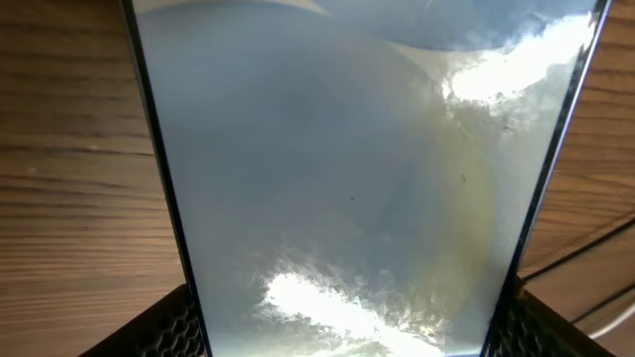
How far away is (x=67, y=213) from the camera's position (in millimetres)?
129

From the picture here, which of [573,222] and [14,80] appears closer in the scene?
[14,80]

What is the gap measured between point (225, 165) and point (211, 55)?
0.79 inches

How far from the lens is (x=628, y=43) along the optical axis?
0.442ft

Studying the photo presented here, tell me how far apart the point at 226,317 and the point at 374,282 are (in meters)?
0.036

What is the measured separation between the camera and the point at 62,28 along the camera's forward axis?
90mm

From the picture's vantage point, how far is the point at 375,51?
0.060 metres

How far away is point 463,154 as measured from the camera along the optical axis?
6.8cm

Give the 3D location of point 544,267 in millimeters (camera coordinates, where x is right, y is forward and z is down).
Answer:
(171, 267, 67)

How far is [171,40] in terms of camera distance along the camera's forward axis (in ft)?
0.198

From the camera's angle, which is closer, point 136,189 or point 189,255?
point 189,255

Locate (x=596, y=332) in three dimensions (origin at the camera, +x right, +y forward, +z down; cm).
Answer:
(34.7, 43.7, 19.2)

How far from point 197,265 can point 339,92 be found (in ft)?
0.160

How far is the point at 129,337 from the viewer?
0.213 ft

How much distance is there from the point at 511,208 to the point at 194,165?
0.064 metres

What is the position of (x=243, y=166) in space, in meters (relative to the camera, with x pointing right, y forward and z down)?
(-0.014, 0.070, -0.002)

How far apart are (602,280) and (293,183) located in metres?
0.374

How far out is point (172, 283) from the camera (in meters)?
0.171

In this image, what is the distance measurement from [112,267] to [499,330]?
0.145 meters

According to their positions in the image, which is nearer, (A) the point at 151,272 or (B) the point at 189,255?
(B) the point at 189,255

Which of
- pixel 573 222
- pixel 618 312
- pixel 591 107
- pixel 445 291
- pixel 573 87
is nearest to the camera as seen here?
pixel 573 87

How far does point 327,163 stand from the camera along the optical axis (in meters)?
0.069

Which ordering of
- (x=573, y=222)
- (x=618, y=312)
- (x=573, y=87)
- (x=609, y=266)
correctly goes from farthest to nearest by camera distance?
1. (x=618, y=312)
2. (x=609, y=266)
3. (x=573, y=222)
4. (x=573, y=87)
